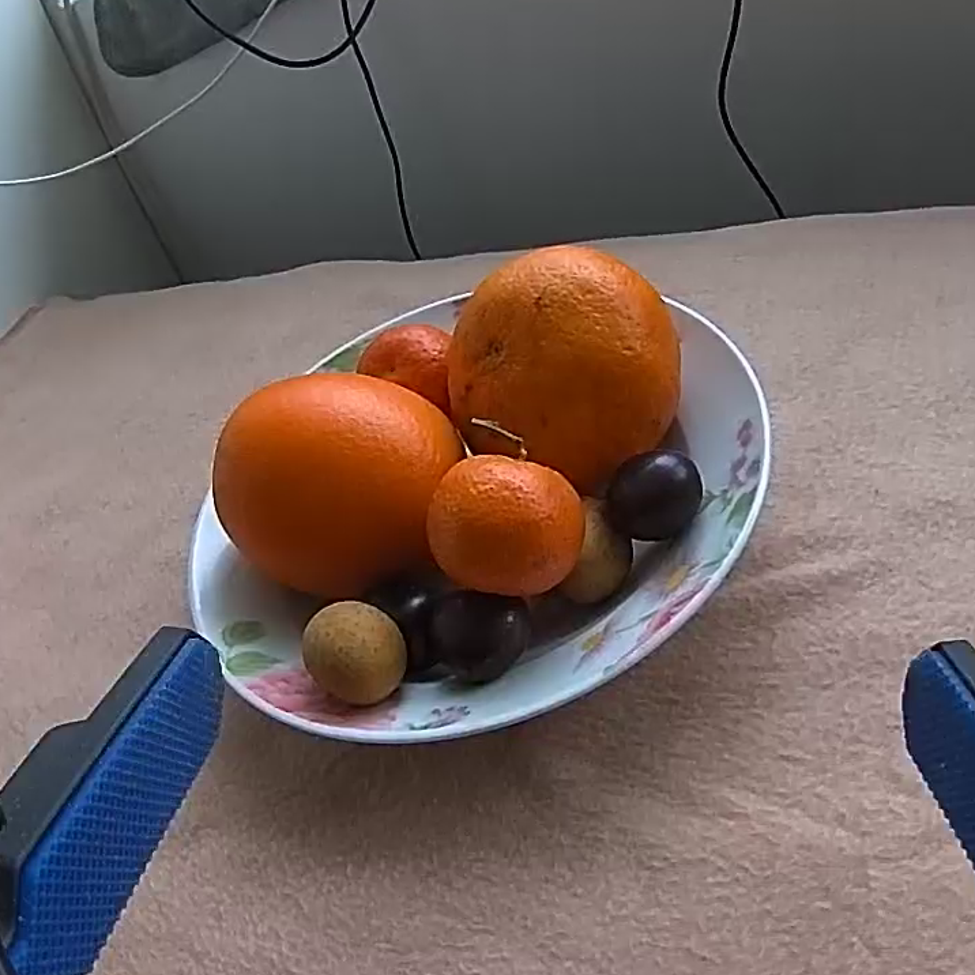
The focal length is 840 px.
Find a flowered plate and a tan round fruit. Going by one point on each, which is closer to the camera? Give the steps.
Flowered plate: pixel (237, 612), depth ≈ 22.8 cm
Tan round fruit: pixel (350, 642), depth ≈ 18.7 cm
Comparison: 18.7 < 22.8
Closer to the camera: tan round fruit
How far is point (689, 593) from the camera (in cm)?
18.7
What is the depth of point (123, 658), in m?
0.258
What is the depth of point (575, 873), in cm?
16.8
